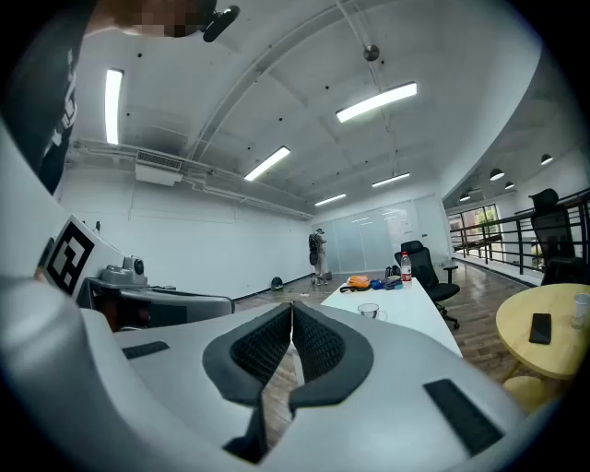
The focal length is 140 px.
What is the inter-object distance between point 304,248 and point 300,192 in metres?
2.418

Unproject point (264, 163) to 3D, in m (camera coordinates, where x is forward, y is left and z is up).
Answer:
(2.620, 0.587, 1.447)

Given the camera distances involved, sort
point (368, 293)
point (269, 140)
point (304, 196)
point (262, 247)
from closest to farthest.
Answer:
1. point (368, 293)
2. point (269, 140)
3. point (262, 247)
4. point (304, 196)

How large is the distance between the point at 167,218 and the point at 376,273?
6.341m

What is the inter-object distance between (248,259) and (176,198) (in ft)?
8.387

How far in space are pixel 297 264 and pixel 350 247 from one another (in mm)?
2237

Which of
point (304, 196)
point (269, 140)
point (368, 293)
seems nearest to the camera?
point (368, 293)

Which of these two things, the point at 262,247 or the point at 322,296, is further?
the point at 262,247

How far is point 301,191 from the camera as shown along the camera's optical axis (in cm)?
554.6

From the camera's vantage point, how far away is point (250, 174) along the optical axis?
2.979 meters

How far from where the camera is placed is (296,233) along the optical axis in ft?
19.209

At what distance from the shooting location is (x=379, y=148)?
3.174m

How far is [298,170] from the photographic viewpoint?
4.141 metres

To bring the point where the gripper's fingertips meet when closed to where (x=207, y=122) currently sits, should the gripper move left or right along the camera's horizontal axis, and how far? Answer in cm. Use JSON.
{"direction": "left", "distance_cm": 146.0}

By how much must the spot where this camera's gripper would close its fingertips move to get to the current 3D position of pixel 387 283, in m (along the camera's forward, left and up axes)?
(0.715, -0.656, -0.281)

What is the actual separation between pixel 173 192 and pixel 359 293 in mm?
4110

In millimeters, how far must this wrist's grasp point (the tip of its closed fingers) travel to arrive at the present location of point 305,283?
5037

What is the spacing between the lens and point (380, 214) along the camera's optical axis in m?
4.682

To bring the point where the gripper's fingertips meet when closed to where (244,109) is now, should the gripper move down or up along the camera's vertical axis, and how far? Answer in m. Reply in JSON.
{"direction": "up", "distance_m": 2.352}

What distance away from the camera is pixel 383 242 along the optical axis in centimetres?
452.4

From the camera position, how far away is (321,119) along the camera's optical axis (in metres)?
2.368

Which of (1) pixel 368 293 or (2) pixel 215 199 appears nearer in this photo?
(1) pixel 368 293

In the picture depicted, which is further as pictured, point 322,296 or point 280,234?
point 280,234

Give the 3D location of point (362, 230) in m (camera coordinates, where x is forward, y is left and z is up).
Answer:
(5.035, -2.683, 0.150)

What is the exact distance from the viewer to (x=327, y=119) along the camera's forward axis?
93.36 inches

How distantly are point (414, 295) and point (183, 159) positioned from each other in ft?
12.352

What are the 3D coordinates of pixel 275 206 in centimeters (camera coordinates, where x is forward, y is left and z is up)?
(480.0, 62.7, 101.1)
